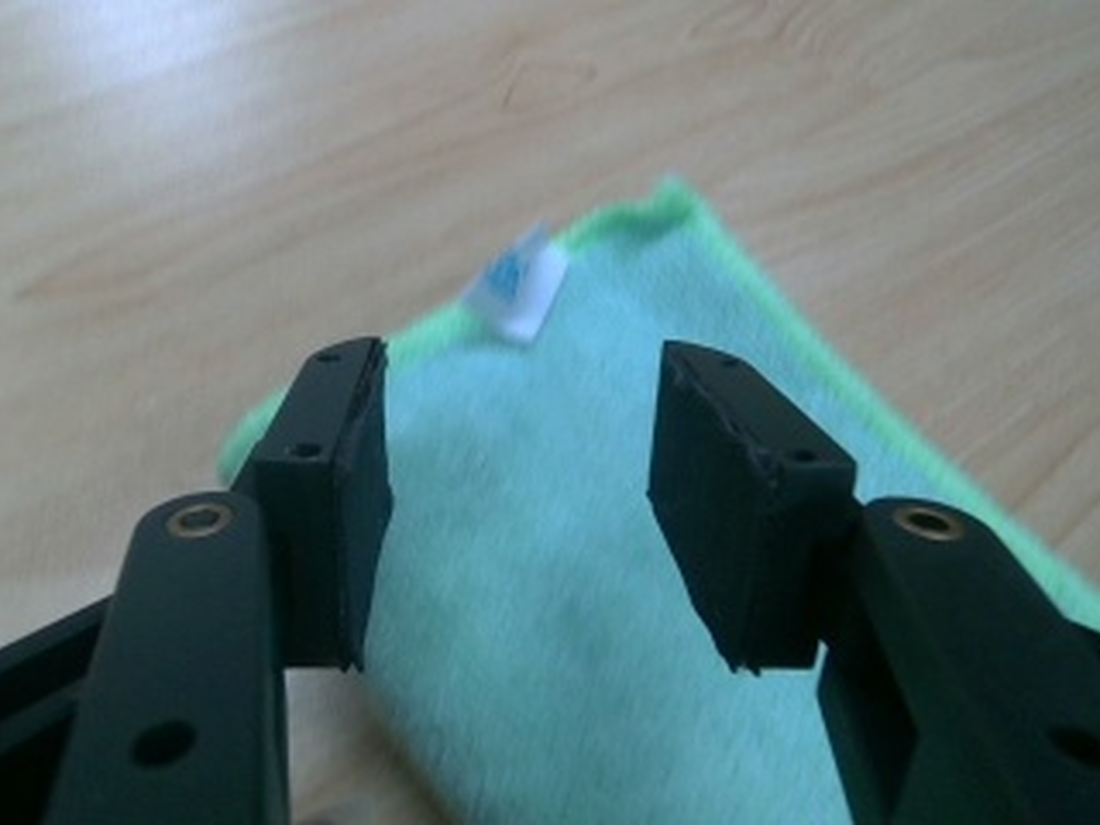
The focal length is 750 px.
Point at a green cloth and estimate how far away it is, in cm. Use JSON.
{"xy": [572, 713], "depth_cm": 13.0}
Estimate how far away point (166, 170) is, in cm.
17.4
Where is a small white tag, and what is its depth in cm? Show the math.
Pixel: (513, 290)
Endpoints: (496, 259), (547, 310)
Size in pixels = sqrt((547 - 496)^2 + (310 - 259)^2) = 72 px
True size: about 1.7 cm
Depth = focal length * true size / size in pixels = 750 * 1.7 / 72 = 17.7 cm
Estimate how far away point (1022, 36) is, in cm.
24.4
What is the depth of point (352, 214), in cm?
17.5
